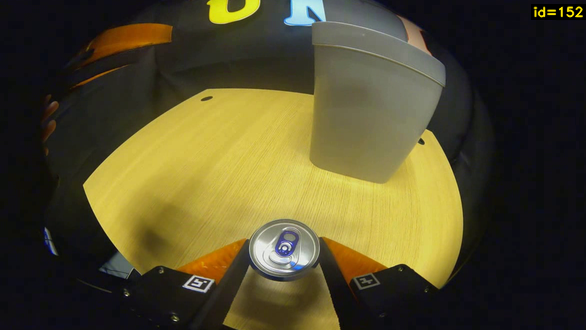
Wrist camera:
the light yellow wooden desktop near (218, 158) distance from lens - 11.8 inches
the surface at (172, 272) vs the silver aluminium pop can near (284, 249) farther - the silver aluminium pop can near (284, 249)
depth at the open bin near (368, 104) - 7.3 inches
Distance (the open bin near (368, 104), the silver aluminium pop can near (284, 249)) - 8.5 inches
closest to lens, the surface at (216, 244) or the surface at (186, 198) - the surface at (216, 244)
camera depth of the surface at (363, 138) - 9.1 inches
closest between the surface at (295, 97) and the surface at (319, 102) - the surface at (319, 102)
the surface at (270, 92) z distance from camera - 22.8 inches
